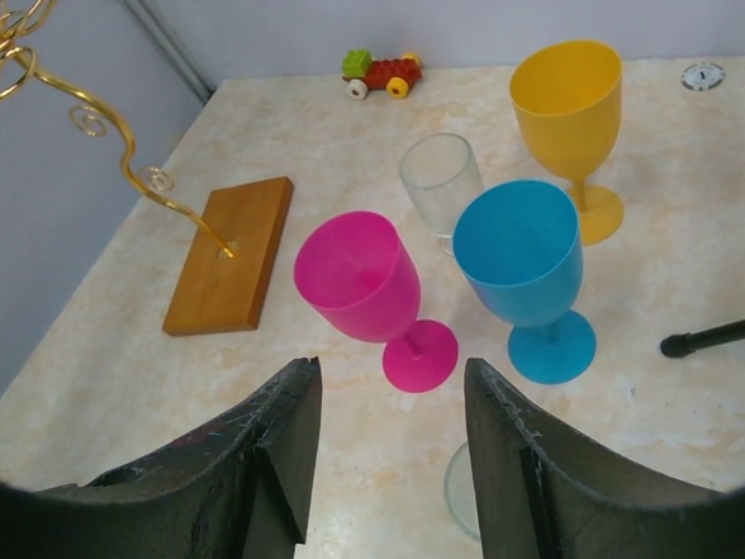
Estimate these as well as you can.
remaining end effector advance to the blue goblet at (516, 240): 0.206 meters.
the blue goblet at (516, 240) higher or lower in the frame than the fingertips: Higher.
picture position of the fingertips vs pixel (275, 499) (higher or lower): Higher.
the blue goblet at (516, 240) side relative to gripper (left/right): Right.
